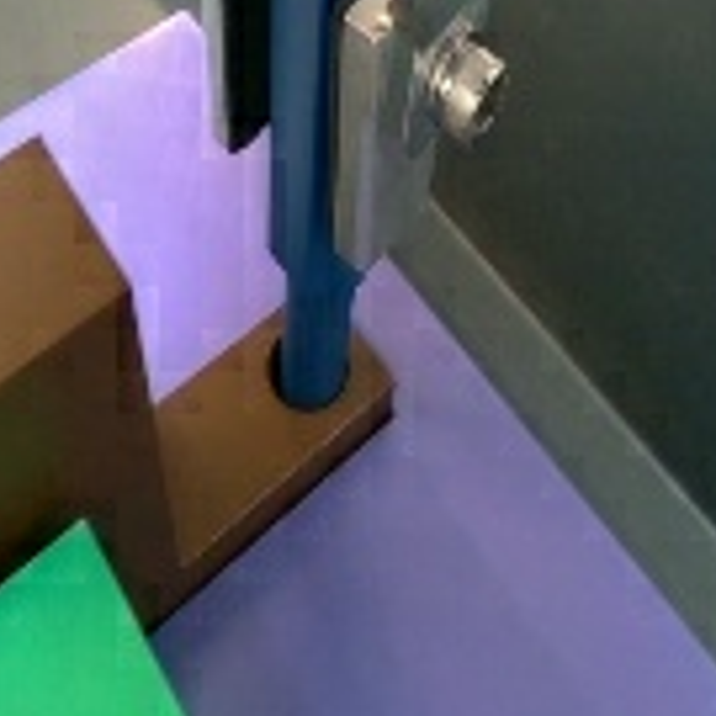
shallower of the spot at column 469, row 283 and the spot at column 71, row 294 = the spot at column 71, row 294
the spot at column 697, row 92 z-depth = 9.2 inches
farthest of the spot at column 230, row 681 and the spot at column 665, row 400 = the spot at column 665, row 400
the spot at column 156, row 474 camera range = 5.7 inches
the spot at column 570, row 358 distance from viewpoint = 11.2 inches
